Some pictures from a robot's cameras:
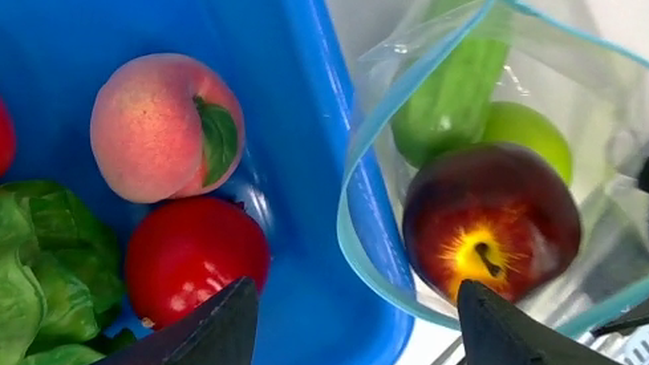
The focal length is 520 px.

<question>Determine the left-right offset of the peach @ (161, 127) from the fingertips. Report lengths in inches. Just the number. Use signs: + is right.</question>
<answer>-3.6</answer>
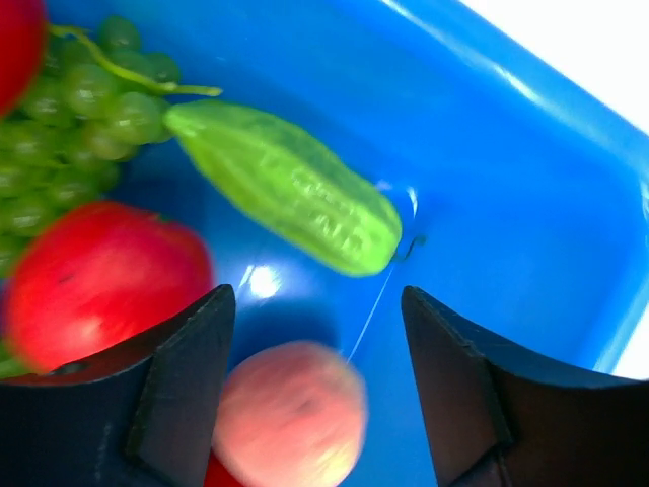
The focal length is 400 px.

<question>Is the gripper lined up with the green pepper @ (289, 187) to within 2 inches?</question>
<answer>yes</answer>
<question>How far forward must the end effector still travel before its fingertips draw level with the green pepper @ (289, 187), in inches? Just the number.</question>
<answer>2.1</answer>
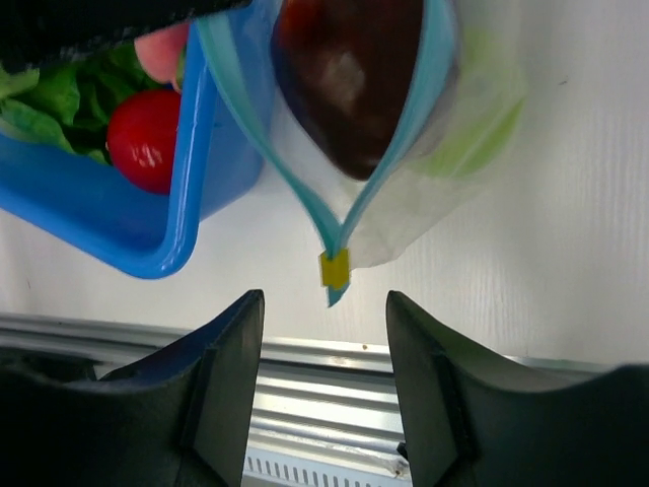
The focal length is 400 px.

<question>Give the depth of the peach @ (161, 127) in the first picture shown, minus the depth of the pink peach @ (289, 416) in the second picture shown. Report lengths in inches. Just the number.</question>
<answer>2.0</answer>
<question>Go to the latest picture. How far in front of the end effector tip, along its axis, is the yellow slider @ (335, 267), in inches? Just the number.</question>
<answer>0.5</answer>
